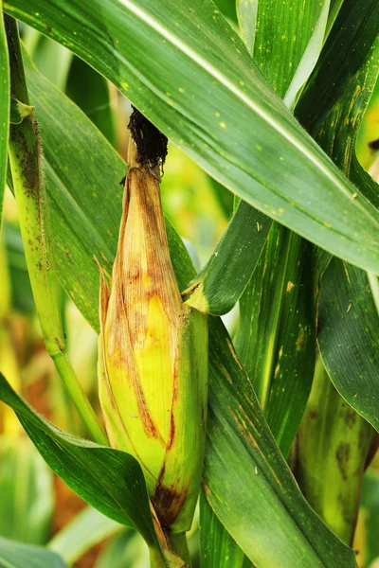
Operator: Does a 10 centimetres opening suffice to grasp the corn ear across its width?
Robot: Yes.
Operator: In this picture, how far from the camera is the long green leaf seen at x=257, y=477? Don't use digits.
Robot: Fifty-nine centimetres.
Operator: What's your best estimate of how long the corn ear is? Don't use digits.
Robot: Twenty-three centimetres.
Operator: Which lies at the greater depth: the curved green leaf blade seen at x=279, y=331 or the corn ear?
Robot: The curved green leaf blade.
